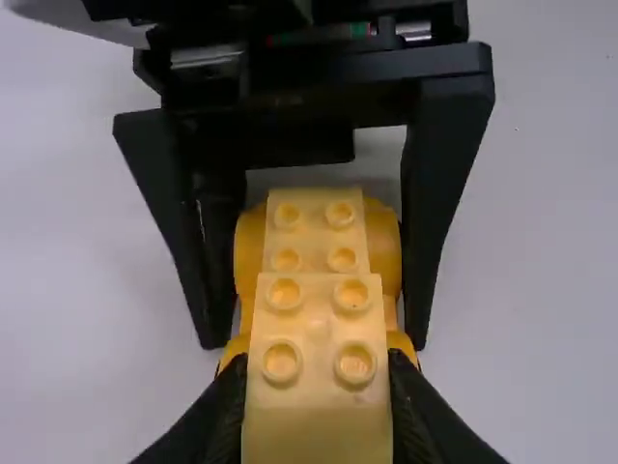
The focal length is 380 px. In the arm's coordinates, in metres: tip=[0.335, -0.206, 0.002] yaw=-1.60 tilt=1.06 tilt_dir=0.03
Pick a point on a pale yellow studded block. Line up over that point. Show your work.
Pale yellow studded block: pixel (317, 324)
Spot straight below the gripper: (319, 372)
Error right in the picture ≈ 0.001 m
Error up in the picture ≈ 0.008 m
Picture right, in the arm's axes = (cos(yaw), sin(yaw)) = (cos(-1.60), sin(-1.60)) = (-0.029, -1.000)
Picture up, in the arm's axes = (-sin(yaw), cos(yaw)) = (1.000, -0.029)
Move = error right × picture right + error up × picture up = 0.001 × (-0.029, -1.000) + 0.008 × (1.000, -0.029) = (0.008, -0.001) m
Goal = tip + move = (0.335, -0.206) + (0.008, -0.001) = (0.343, -0.207) m
Length of the move = √(0.008² + (-0.001)²) = 0.008 m
Lined up before the move (within 0.02 m)? 0.008 < 0.02, so yes
